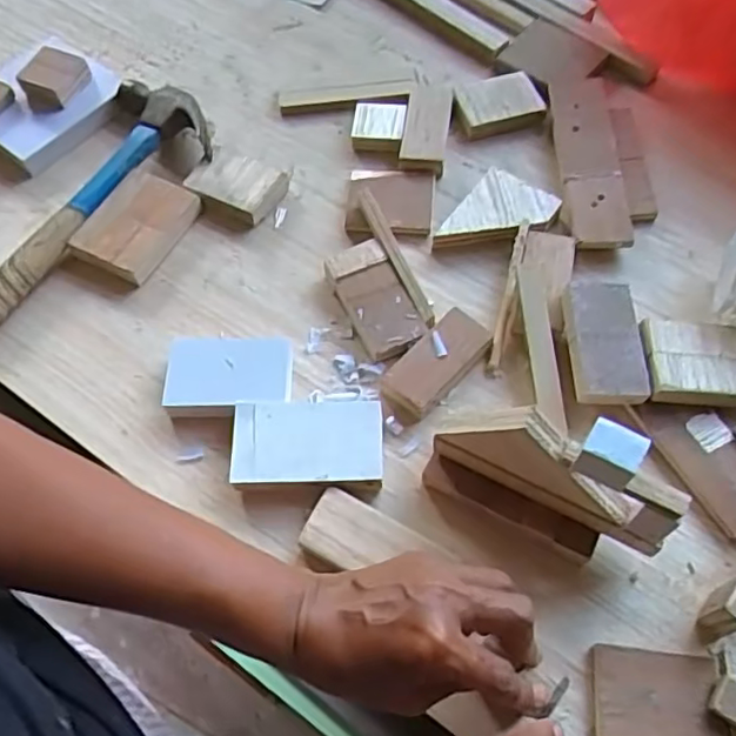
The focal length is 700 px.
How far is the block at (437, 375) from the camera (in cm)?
46.5
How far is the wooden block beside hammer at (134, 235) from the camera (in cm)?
52.8
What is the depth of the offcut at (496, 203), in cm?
52.0
